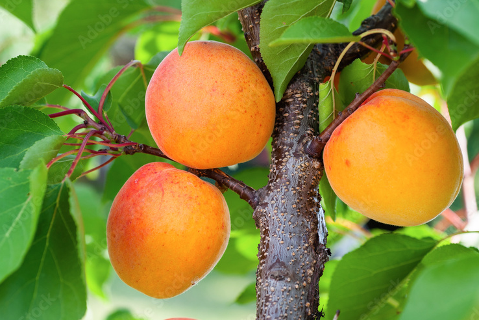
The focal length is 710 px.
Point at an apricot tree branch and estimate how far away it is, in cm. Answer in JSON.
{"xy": [350, 108], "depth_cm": 28.3}
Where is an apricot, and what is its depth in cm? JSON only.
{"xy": [394, 159], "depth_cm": 26.7}
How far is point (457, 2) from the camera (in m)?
0.205
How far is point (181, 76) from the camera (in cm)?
28.1
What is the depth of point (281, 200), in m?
0.286
